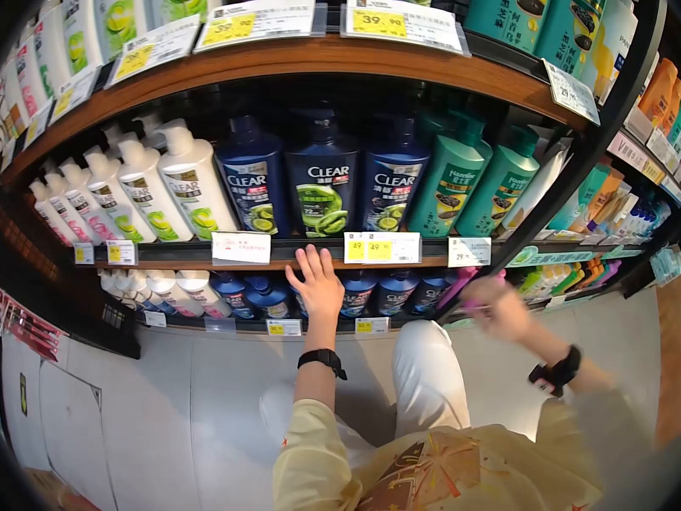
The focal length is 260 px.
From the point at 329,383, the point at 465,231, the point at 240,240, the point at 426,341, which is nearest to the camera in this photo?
the point at 329,383

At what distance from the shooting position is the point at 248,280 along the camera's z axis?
500 mm

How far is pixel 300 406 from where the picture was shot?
279 millimetres

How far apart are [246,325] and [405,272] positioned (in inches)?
18.19

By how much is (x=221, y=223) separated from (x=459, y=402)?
0.560 m

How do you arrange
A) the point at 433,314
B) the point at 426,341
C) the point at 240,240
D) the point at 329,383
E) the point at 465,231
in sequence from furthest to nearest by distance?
1. the point at 433,314
2. the point at 426,341
3. the point at 465,231
4. the point at 240,240
5. the point at 329,383

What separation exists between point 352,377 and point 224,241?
0.539m

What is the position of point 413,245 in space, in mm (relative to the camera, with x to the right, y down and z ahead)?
(119, -16, 415)

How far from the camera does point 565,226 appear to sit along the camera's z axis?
15.92 inches

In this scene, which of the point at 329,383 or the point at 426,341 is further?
the point at 426,341

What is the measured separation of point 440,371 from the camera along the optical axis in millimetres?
460

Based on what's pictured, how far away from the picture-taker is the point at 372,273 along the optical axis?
545 mm

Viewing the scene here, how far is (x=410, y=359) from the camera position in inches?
19.32

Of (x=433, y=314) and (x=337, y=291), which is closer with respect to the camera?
(x=337, y=291)

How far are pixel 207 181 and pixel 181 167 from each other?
0.045 m

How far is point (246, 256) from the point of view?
0.400 m

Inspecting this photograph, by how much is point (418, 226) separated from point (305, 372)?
0.950 feet

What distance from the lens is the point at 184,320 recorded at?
0.684 m

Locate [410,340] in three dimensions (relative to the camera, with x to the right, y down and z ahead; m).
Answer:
(0.145, 0.178, 0.512)

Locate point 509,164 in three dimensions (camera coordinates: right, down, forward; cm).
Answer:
(24.2, -13.2, 30.4)

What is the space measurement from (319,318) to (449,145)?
331 mm

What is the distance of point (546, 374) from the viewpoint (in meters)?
0.266
